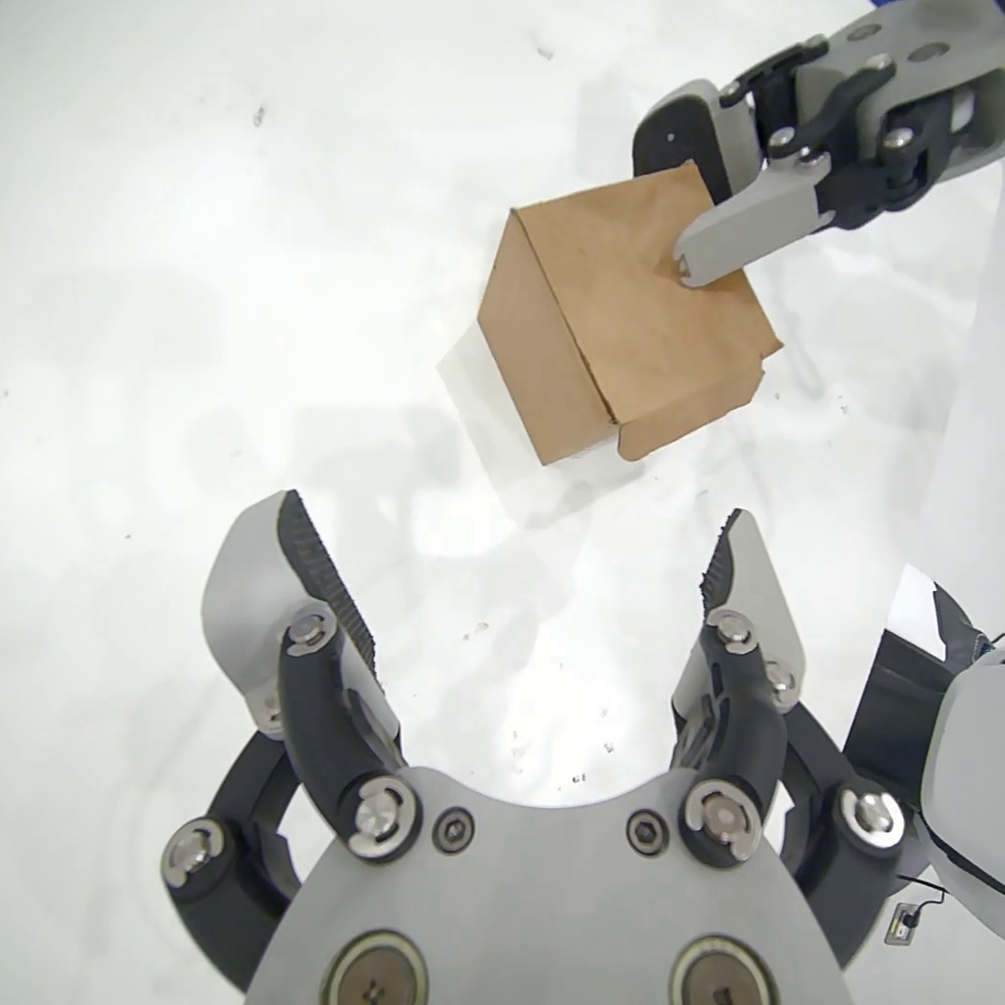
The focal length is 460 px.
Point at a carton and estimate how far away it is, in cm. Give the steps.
Pixel: (621, 314)
Edges: (565, 196), (677, 439)
Size in the image = √((677 - 565)² + (439 - 196)²) = 268 px
Physical size ≈ 9.7 cm
Depth = focal length × physical size / size in the image = 460 × 9.7 / 268 = 16.6 cm
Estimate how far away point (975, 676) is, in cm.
35.0
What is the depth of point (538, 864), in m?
0.06
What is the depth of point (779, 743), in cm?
7.1
